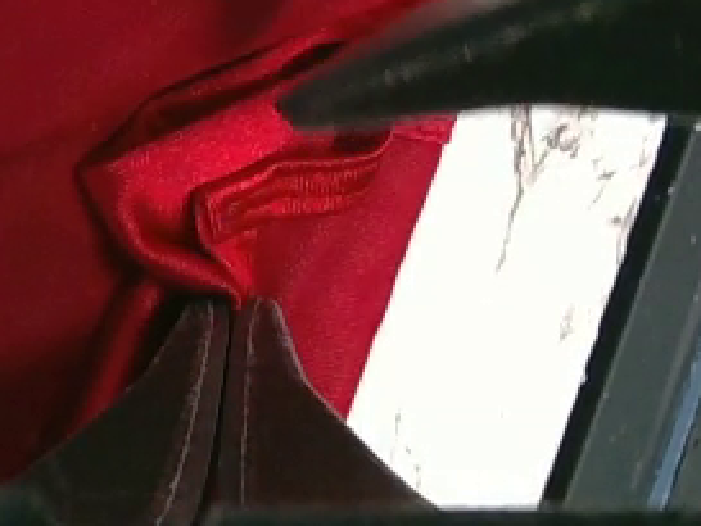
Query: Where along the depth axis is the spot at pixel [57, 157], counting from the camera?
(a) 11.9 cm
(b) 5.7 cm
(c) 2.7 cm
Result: a
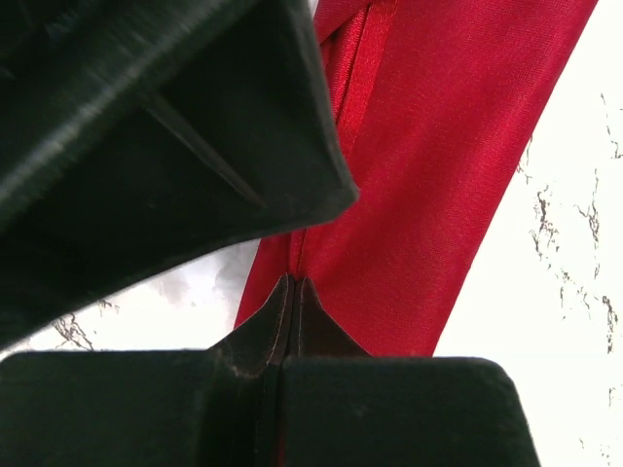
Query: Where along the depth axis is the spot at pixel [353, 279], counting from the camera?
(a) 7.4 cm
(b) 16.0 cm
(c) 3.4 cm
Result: b
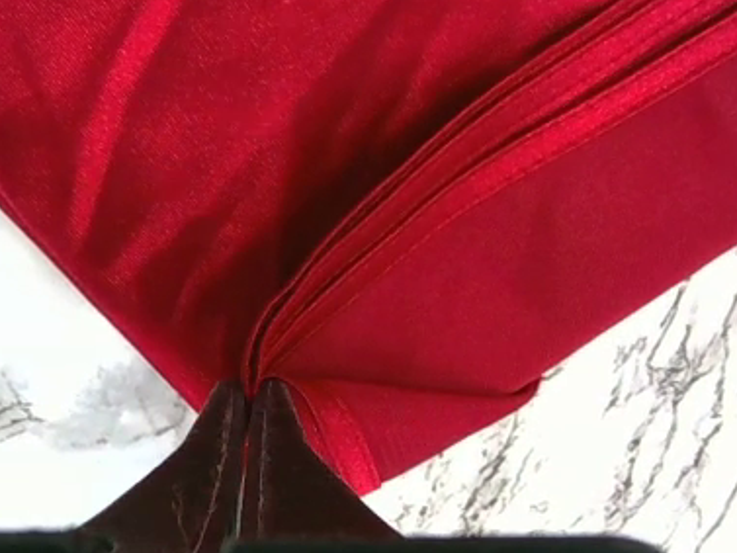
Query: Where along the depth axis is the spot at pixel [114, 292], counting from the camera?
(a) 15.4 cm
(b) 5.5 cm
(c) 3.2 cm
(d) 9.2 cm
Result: a
